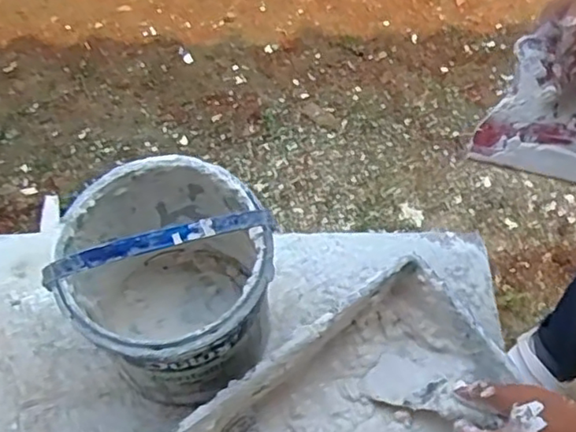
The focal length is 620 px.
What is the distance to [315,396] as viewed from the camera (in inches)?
21.66

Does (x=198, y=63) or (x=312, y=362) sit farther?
(x=198, y=63)

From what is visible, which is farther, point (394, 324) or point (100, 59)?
point (100, 59)

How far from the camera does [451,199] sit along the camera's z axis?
137.4cm

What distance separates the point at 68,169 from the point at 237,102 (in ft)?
1.36

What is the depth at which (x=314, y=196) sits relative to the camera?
54.70 inches

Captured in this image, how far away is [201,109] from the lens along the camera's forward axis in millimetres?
1492

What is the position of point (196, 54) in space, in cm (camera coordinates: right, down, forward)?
(-22.8, -40.6, 157.7)

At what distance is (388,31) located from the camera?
1.58 meters

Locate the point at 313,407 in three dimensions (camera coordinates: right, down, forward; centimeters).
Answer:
(2.2, 16.8, 54.5)

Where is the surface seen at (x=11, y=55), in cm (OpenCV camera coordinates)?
(-67.6, -39.3, 156.4)

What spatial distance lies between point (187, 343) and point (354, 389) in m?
0.19

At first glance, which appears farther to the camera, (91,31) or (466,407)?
(91,31)

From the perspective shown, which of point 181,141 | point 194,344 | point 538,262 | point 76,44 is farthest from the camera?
point 76,44

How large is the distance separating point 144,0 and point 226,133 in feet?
1.63

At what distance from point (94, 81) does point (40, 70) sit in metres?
0.14

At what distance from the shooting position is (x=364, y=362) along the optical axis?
0.56 metres

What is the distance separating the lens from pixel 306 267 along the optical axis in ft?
2.08

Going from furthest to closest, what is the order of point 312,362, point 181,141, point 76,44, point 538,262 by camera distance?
1. point 76,44
2. point 181,141
3. point 538,262
4. point 312,362

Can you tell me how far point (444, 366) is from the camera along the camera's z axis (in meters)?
0.56

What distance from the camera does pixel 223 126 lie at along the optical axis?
1.47 meters

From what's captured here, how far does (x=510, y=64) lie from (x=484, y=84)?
0.342 ft

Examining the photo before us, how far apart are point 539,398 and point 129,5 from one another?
1.53 meters
